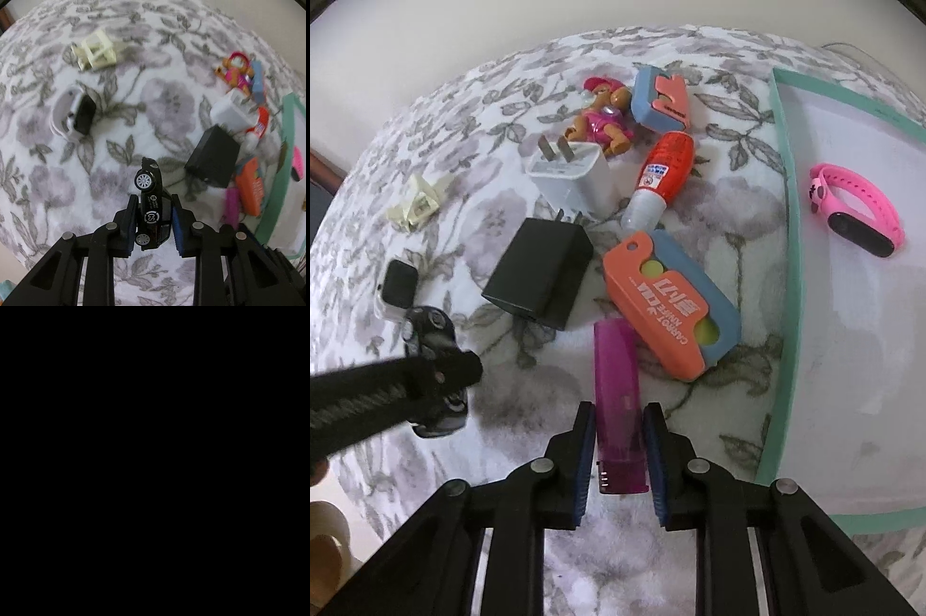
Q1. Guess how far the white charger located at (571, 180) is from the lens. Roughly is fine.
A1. 14 cm.

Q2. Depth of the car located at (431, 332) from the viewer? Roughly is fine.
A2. 13 cm.

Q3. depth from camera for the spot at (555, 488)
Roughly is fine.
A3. 7 cm.

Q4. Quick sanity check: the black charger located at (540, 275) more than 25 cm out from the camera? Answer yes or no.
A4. No.

